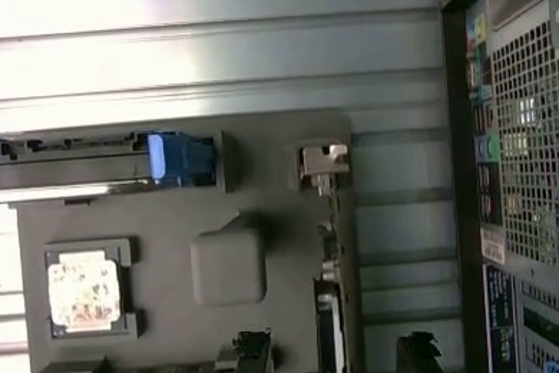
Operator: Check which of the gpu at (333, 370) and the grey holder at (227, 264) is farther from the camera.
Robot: gpu
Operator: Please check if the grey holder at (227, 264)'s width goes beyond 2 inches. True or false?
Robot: false
